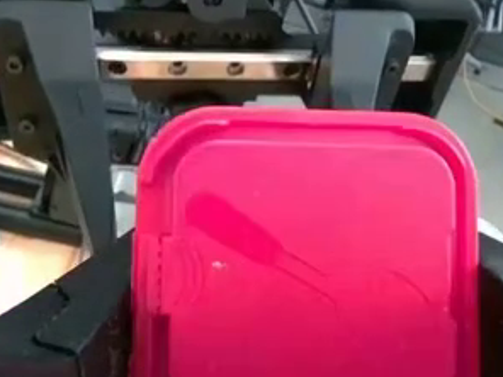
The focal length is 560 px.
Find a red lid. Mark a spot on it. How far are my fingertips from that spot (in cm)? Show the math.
Where the fingertips would meet: pixel (304, 239), depth ≈ 10.9 cm
Red lid: pixel (308, 345), depth ≈ 7.2 cm
Forward = object depth - fingertip depth = 7.2 - 10.9 = -3.7 cm
Right of the fingertips ≈ -0.3 cm
Down from the fingertips ≈ 0.8 cm
Total distance = √(forward² + right² + down²) = √((-3.7)² + (-0.3)² + 0.8²) = 3.8 cm
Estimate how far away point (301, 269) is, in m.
0.07
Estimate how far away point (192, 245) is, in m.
0.07
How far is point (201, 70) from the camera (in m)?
0.19
